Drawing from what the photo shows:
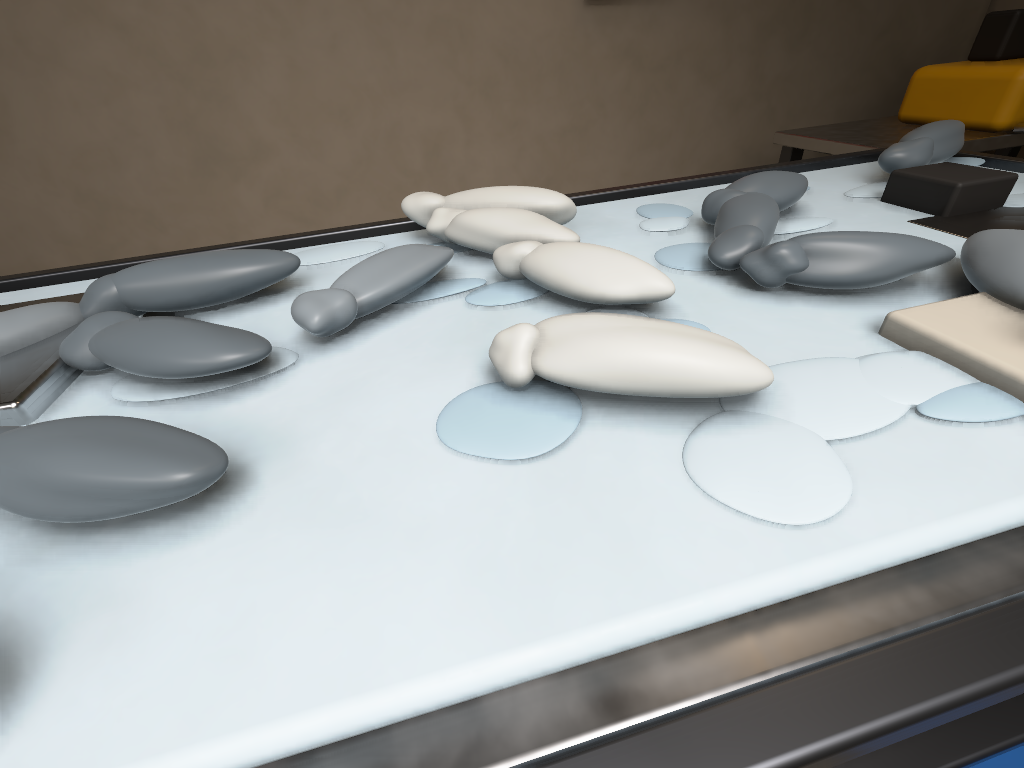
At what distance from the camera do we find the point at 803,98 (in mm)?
2916

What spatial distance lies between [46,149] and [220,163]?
73.6 centimetres

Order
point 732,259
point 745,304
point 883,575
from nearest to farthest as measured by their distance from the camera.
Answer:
point 883,575 < point 745,304 < point 732,259

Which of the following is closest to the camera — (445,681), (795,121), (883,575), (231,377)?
(445,681)

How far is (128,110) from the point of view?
2.161 meters

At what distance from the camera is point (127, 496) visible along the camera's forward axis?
16.06 inches

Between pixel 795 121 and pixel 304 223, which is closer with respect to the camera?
pixel 304 223

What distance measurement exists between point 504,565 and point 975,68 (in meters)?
2.929

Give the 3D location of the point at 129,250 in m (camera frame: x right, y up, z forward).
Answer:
(-2.101, 0.733, 2.481)

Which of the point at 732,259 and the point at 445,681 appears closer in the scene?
the point at 445,681

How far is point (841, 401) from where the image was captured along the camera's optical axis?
506mm

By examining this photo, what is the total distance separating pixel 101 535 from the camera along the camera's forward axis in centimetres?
44.4

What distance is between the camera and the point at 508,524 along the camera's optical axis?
16.46 inches

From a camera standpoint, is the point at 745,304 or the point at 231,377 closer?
the point at 231,377

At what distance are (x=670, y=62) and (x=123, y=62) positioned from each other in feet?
9.104

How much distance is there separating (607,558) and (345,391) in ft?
1.334

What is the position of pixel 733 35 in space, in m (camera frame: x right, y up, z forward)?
(1.281, 2.016, 2.613)

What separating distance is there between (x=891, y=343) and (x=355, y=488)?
2.308 ft

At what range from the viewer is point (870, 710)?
0.276 meters

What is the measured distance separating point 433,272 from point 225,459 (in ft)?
1.624

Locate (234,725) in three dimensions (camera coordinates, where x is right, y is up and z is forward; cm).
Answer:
(-18.7, -23.0, 30.4)

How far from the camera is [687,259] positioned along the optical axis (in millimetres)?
867

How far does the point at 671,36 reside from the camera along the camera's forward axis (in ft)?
8.332
